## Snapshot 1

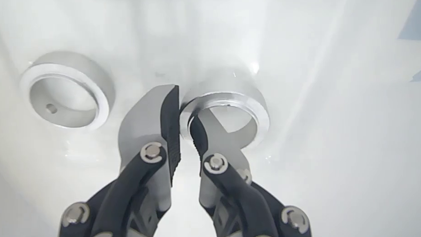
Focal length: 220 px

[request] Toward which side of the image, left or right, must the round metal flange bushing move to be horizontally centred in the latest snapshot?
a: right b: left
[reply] a
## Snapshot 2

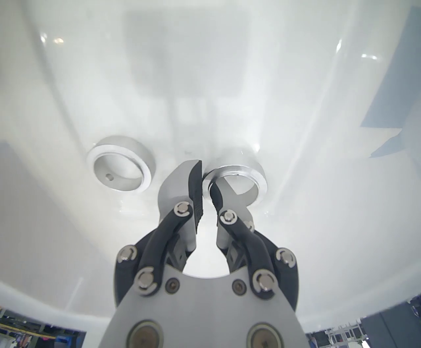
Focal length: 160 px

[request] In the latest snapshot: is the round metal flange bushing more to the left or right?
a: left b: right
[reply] a
